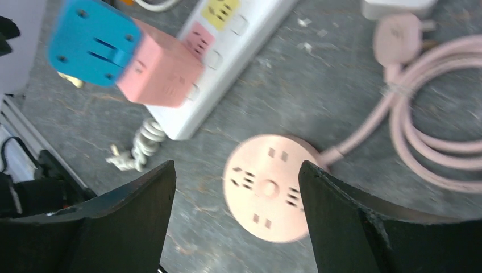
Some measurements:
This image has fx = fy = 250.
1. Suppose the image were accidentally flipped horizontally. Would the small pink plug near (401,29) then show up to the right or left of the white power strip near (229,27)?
left
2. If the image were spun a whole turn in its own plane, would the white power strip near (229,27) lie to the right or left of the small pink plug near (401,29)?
left
